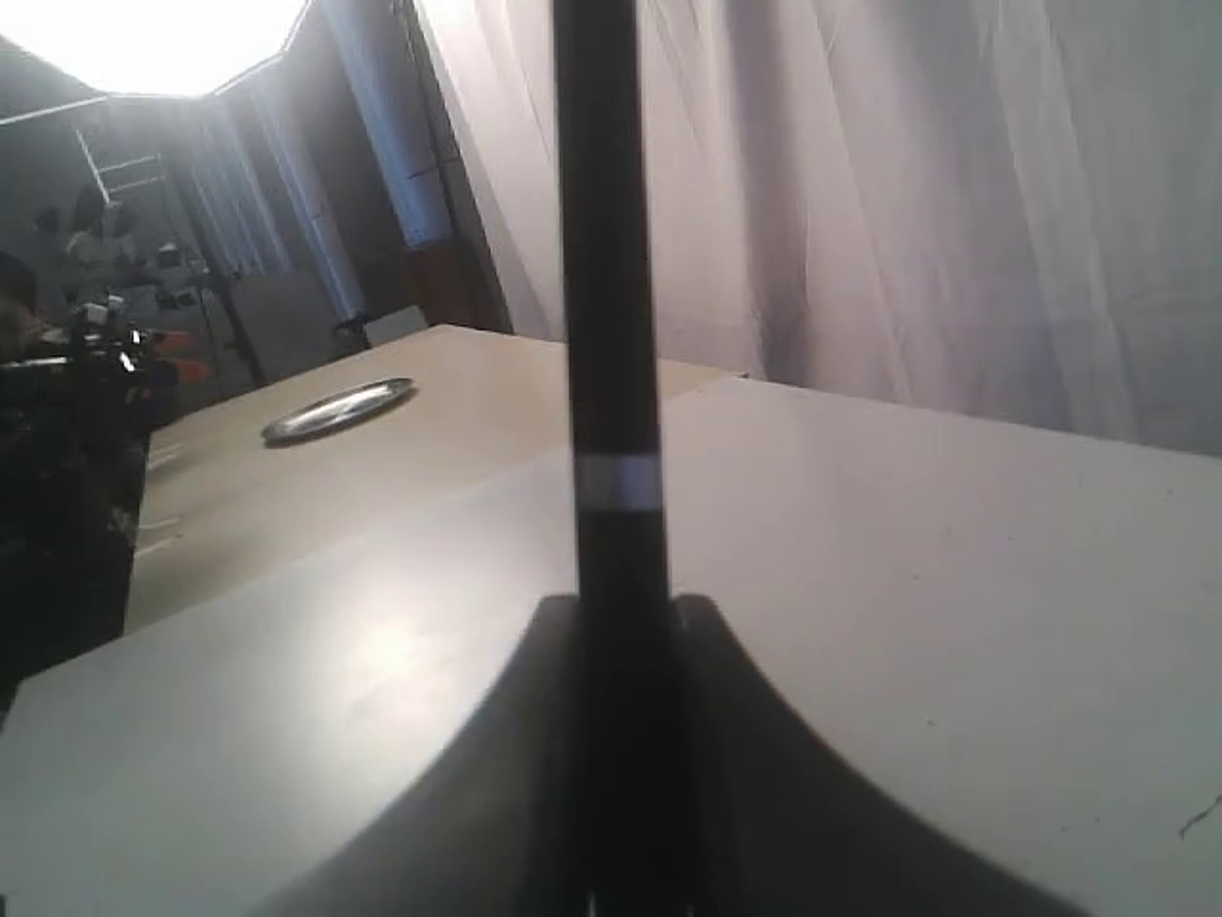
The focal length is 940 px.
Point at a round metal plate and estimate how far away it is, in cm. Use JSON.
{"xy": [354, 405], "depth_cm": 148.7}
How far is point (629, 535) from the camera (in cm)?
10.2
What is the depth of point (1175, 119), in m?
0.618
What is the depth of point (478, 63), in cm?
173.2
